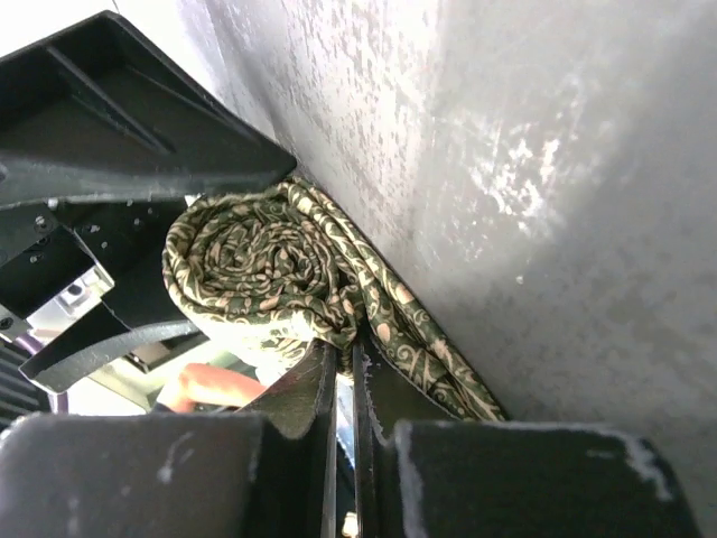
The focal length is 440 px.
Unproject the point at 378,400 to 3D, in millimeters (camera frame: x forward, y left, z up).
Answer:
(84, -4, -24)

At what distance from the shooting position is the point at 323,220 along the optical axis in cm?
12.4

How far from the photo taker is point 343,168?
0.338 ft

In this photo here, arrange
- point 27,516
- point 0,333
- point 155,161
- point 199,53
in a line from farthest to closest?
point 199,53 → point 0,333 → point 155,161 → point 27,516

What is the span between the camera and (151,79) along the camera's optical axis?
0.472 feet

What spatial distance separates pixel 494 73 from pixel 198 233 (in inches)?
4.48

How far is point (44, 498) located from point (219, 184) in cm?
10.8

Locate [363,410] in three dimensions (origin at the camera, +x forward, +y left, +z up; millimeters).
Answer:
(79, -1, -25)

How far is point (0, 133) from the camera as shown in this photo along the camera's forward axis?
12.2 centimetres

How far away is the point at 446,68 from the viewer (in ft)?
0.173

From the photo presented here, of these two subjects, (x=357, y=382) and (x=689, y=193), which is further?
(x=357, y=382)

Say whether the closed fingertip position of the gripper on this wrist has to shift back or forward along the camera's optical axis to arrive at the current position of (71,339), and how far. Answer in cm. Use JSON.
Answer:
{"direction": "forward", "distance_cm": 3.7}

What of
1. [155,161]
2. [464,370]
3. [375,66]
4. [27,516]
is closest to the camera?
[27,516]

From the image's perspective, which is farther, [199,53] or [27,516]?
[199,53]

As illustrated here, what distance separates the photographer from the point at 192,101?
13.9 cm

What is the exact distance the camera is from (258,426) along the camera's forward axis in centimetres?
3.4

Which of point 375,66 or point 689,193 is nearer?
point 689,193

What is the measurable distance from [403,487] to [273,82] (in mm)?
114

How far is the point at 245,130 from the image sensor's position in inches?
5.26

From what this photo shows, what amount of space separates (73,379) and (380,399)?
0.175m

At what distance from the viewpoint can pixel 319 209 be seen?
0.415 ft

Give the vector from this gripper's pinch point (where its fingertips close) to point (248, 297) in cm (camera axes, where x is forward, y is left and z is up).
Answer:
(-2.6, 2.7, 1.3)

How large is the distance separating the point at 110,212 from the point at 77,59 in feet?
0.216

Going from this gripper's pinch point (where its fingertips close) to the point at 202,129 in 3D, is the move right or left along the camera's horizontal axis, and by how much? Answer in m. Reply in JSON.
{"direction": "left", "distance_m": 0.044}

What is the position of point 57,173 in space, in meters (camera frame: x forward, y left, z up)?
(0.121, 0.084, 0.028)

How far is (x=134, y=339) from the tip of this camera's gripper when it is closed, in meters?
0.107

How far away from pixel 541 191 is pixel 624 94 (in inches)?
0.58
